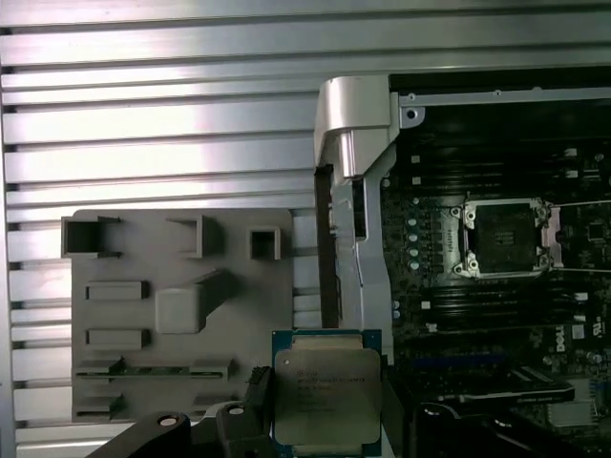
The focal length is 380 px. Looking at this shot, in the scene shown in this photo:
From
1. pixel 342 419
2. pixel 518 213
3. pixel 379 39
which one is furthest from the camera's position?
pixel 379 39

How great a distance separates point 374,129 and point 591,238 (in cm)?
29.2

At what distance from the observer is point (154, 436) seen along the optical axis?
94 mm

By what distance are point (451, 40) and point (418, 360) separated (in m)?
0.323

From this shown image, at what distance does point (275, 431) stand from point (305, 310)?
232 millimetres

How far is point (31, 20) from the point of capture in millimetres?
382

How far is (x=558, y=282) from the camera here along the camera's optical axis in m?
0.363

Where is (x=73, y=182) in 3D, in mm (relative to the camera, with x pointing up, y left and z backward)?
(51, 233, -381)

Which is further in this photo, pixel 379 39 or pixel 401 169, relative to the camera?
pixel 379 39

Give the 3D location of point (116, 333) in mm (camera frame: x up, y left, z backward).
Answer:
(-96, 178, -359)

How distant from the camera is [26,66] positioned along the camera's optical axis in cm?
38.3

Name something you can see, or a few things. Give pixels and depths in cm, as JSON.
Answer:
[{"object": "empty motherboard socket", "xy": [505, 238], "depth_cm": 36.2}, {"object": "cpu", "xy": [326, 391], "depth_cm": 15.0}, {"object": "grey plastic fixture", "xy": [180, 304], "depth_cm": 23.5}]

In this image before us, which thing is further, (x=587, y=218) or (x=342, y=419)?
(x=587, y=218)

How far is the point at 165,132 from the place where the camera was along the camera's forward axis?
1.252 feet

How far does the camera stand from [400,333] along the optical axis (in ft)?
1.186

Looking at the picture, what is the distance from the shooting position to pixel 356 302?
0.233 m

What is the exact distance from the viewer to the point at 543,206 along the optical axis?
0.362m

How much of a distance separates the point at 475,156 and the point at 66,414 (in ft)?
1.571
